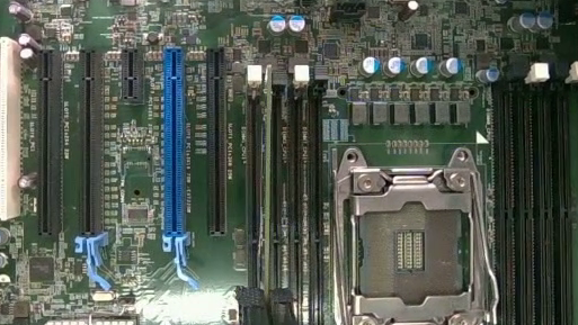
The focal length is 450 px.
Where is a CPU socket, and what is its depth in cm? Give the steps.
Pixel: (414, 276)
Edge pixels: (332, 250), (488, 250)
Size in the image = 488 − 332 = 156 px
Real size ≈ 7.8 cm
Depth = focal length × real size ÷ size in the image = 450 × 7.8 ÷ 156 = 22.5 cm
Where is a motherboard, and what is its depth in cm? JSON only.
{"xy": [197, 138], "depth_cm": 22.2}
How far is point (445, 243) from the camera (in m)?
0.220
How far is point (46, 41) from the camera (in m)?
0.222
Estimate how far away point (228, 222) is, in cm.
22.1
